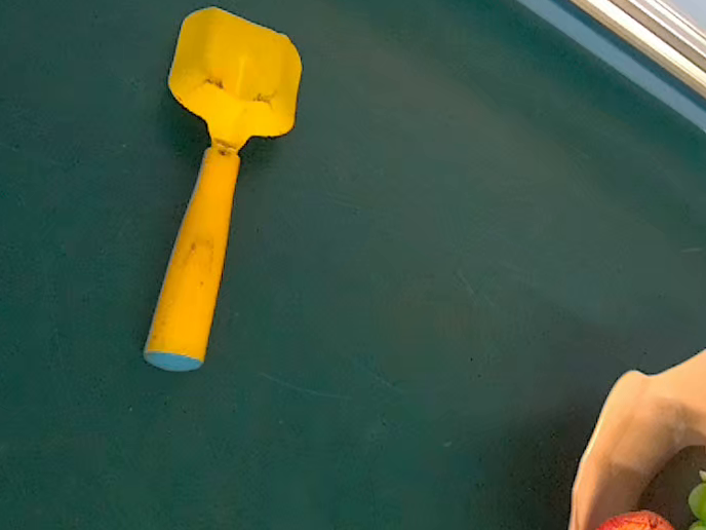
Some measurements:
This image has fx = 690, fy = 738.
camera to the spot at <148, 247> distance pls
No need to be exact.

About 36 cm

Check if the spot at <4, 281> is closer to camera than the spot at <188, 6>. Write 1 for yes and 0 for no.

1

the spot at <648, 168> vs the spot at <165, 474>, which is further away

The spot at <648, 168>

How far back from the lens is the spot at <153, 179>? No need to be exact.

About 37 cm

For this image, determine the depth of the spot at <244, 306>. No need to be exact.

About 37 cm

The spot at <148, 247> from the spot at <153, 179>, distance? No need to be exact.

About 3 cm

